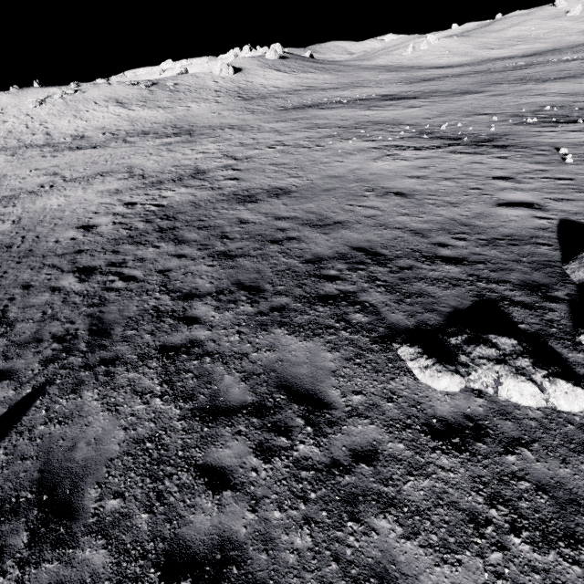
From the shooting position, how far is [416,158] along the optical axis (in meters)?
17.6

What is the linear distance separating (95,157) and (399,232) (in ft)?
98.7

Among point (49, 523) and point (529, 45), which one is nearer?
point (49, 523)

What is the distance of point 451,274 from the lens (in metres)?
8.28

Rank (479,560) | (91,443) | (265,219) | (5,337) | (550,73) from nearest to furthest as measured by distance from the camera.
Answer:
(479,560)
(91,443)
(5,337)
(265,219)
(550,73)

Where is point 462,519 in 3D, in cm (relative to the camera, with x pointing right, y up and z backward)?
(218, -291, -373)

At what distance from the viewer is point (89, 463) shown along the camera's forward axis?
4.81 metres

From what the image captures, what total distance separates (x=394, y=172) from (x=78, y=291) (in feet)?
51.2

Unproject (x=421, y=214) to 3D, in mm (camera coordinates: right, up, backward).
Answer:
(5199, 3105, -11758)

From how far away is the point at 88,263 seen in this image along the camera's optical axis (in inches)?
443

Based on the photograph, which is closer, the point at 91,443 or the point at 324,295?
the point at 91,443

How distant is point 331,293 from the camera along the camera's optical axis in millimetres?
8086

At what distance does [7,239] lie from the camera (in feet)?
48.6

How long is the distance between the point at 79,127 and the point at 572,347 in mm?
52439

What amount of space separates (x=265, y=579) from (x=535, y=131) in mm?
26484

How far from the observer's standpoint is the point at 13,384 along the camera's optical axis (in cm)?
633

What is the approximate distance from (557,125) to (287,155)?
18.4 metres

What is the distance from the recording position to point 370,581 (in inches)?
133

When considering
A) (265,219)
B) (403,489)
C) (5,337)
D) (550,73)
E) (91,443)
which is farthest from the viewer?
(550,73)

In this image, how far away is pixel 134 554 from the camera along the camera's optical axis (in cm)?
378

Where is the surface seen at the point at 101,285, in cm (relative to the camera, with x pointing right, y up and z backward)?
(-636, 23, -976)

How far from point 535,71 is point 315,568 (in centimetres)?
6208

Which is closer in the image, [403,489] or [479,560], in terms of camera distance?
[479,560]
